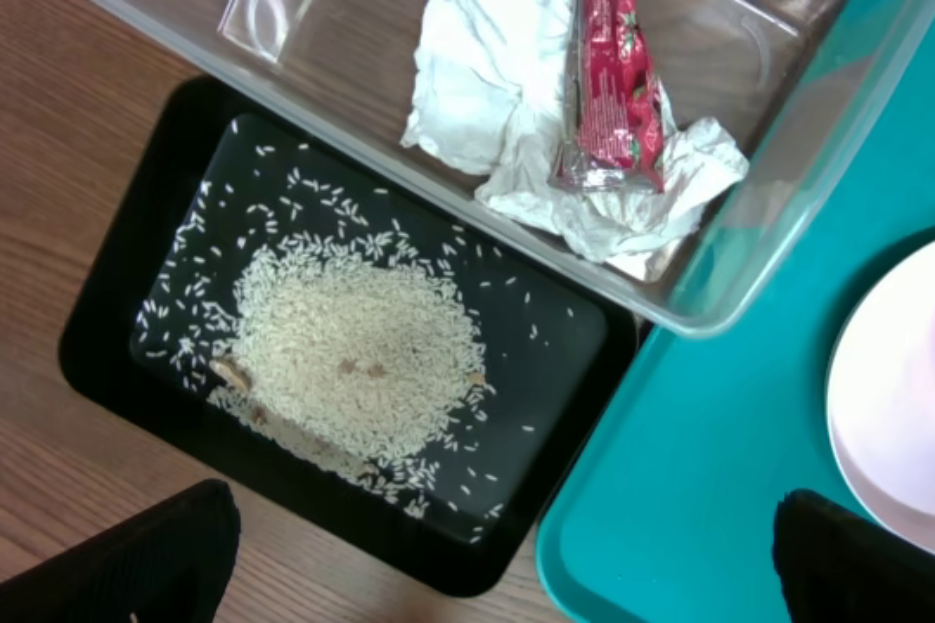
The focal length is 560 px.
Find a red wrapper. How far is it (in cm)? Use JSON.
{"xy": [608, 158], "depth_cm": 25.7}
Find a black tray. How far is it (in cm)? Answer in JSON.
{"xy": [459, 565], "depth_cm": 33.1}
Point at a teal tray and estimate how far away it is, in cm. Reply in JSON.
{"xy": [709, 442], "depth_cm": 32.5}
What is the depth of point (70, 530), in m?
0.355
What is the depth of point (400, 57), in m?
0.304
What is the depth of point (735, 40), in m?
0.298
